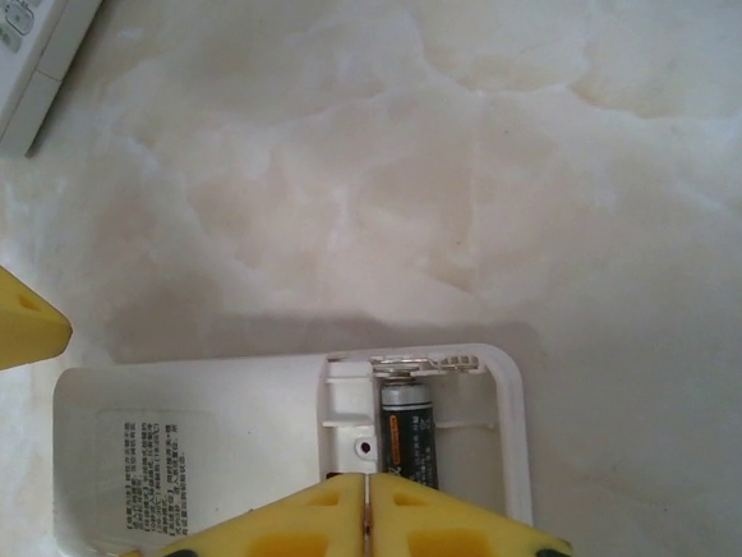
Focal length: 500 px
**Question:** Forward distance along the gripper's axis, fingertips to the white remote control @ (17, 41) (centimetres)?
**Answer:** 11.7 centimetres

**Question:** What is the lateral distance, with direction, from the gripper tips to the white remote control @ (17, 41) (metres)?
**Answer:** left: 0.115 metres

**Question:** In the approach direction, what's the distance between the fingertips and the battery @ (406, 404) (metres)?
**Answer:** 0.011 metres

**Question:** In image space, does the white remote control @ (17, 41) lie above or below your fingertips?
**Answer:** above

